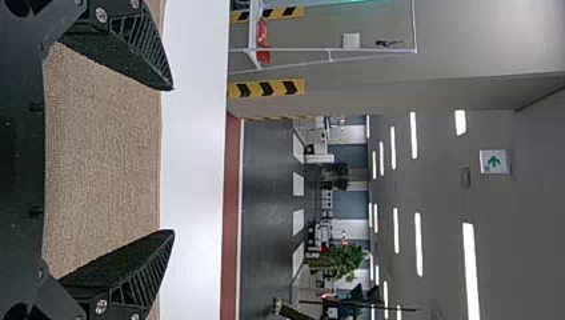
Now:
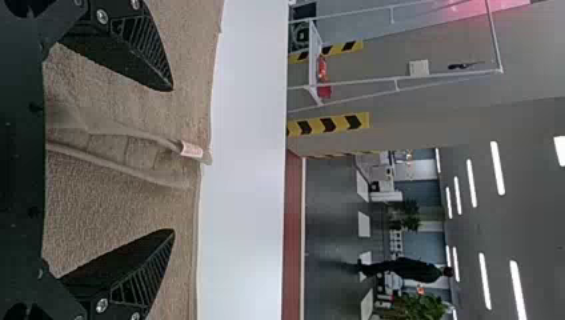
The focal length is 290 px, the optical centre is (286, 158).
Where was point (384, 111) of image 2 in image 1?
[318, 79]
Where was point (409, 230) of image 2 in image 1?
[339, 189]
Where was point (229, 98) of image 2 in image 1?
[180, 73]
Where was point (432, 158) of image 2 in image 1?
[363, 124]
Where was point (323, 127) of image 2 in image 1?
[261, 91]
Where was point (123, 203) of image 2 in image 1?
[111, 154]
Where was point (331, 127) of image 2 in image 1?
[269, 91]
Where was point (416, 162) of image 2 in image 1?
[348, 127]
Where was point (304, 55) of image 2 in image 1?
[245, 15]
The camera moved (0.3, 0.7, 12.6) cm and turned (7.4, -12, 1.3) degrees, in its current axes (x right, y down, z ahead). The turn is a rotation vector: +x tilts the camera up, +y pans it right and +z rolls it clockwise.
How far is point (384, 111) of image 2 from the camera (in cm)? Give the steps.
Match in image 1: (318, 79)
Lens distortion: small
With the camera's turn undone = (318, 79) rotated by (-7.4, 12, -1.3) degrees = (379, 114)
Shift in x = 379 - 384 = -5 px, too small to triangulate
Depth by eye: about 206.2 cm
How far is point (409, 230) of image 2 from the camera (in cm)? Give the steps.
Match in image 1: (339, 189)
Lens distortion: small
With the camera's turn undone = (339, 189) rotated by (-7.4, 12, -1.3) degrees = (409, 229)
Shift in y = 229 - 230 = -1 px, too small to triangulate
Depth by eye: about 1206.2 cm
